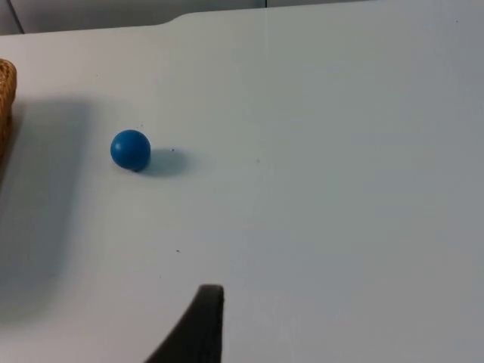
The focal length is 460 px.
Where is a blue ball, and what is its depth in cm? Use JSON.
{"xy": [130, 145], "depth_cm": 48.3}
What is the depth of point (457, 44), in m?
0.653
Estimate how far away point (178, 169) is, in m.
0.517
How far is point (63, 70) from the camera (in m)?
0.639
